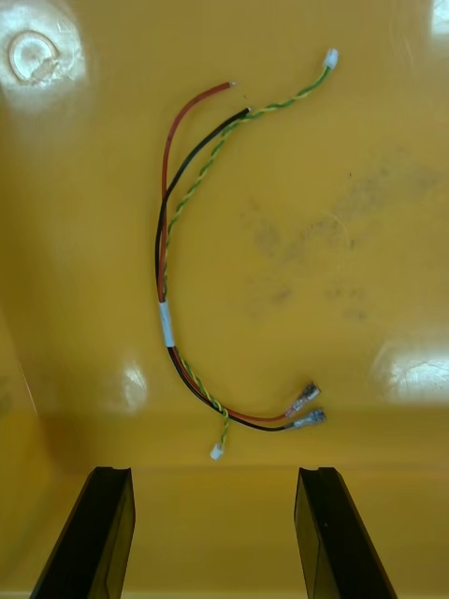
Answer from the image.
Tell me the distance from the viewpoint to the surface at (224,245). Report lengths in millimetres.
162
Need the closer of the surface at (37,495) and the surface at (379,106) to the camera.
surface at (379,106)
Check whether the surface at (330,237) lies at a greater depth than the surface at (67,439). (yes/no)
no
